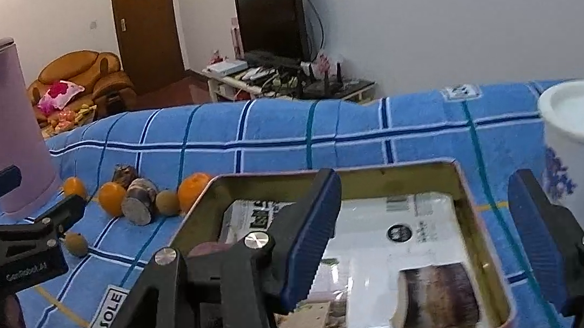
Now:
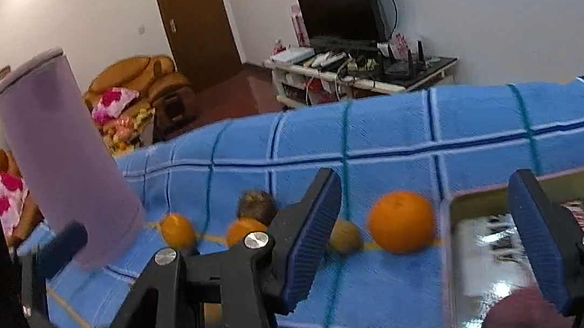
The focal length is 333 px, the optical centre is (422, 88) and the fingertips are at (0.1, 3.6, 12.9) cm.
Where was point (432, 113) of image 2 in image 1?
[245, 119]
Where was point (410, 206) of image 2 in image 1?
[201, 182]
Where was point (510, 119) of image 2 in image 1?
[297, 128]
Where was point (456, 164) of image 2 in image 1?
[251, 159]
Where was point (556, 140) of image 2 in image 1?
[329, 149]
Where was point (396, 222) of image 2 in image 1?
[191, 192]
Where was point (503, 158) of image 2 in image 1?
[286, 158]
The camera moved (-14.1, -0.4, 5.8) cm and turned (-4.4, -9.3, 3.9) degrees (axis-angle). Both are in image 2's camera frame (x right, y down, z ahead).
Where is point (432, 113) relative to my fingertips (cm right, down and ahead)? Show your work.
Same point in image 1: (245, 119)
Lens distortion: too large to triangulate
Estimated depth ≈ 28.5 cm
Right of the camera = (x − centre x) × depth / focal length = (432 − 422) × 28.5 / 333 = 0.9 cm
Down from the camera = (y − centre y) × depth / focal length = (113 − 88) × 28.5 / 333 = 2.1 cm
From the fingertips = (right, down, depth) − fingertips = (0.9, 2.1, 28.5) − (0.1, 3.6, 12.9) = (0.8, -1.5, 15.6) cm
Between the fingers? no
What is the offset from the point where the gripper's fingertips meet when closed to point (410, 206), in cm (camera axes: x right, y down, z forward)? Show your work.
Same point in image 1: (201, 182)
Lens distortion: too large to triangulate
Estimated depth ≈ 21.9 cm
Right of the camera ≈ -0.8 cm
Down from the camera ≈ 8.1 cm
From the fingertips = (right, down, depth) − fingertips = (-0.8, 8.1, 21.9) − (0.1, 3.6, 12.9) = (-0.9, 4.5, 9.0) cm
Between the fingers? no
